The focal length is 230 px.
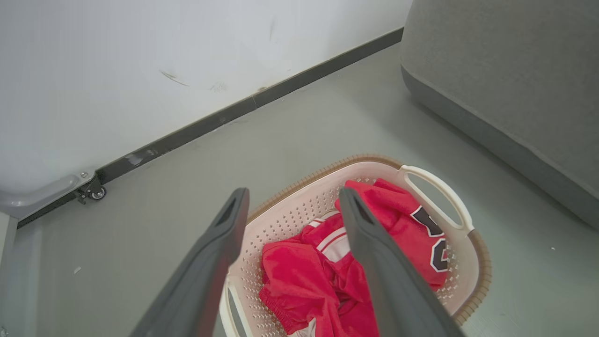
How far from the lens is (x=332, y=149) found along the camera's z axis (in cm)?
57.2

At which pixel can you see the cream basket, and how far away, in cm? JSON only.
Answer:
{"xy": [440, 185], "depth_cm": 28.9}

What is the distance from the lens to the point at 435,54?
0.43 m

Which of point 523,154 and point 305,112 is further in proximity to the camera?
point 305,112

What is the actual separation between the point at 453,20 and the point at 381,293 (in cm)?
49.0

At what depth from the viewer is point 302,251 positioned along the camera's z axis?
0.36m

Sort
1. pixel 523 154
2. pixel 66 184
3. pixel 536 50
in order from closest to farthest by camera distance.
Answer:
1. pixel 536 50
2. pixel 523 154
3. pixel 66 184

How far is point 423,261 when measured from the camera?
0.28 metres

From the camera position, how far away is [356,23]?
25.70 inches

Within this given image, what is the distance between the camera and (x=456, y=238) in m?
0.28

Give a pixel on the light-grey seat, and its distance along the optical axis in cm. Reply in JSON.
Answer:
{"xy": [505, 70], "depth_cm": 33.7}

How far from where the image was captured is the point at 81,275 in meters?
0.47

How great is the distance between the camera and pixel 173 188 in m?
0.57

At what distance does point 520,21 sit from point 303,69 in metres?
0.50

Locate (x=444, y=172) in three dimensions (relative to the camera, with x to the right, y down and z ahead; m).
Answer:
(0.320, -0.010, 0.494)

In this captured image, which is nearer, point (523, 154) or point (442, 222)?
point (442, 222)

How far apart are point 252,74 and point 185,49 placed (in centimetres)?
17.3

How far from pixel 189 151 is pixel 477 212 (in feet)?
2.31

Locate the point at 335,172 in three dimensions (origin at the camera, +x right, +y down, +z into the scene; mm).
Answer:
(56, -8, 355)
